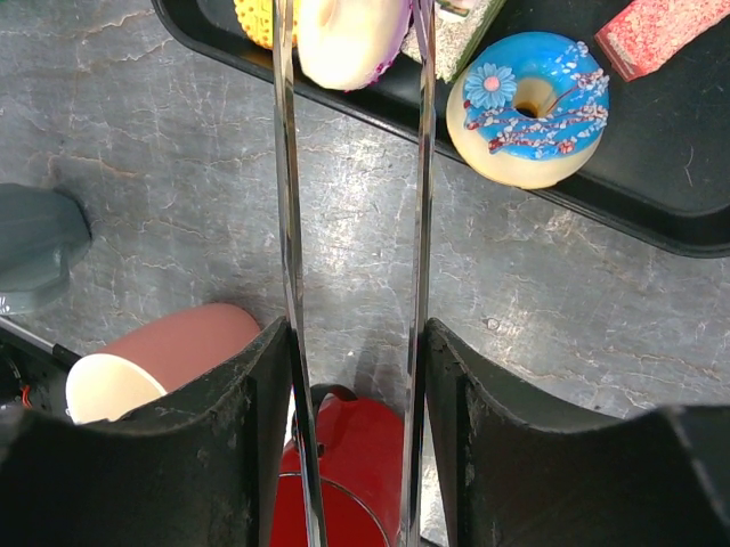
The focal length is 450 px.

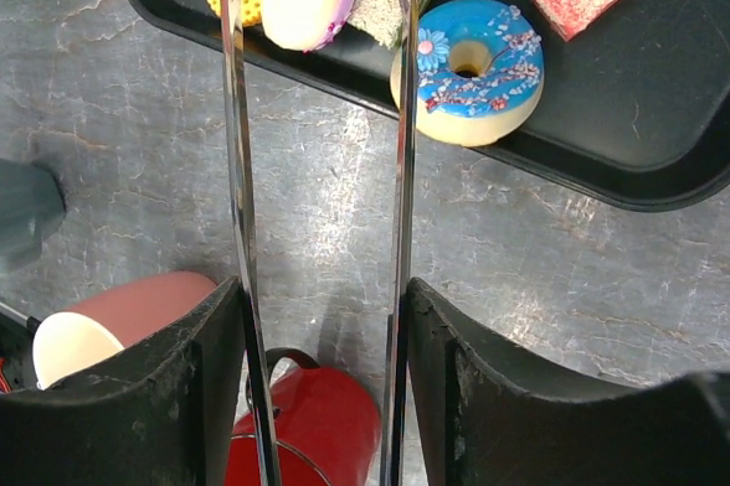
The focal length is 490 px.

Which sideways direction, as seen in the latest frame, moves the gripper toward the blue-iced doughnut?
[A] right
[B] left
[A] right
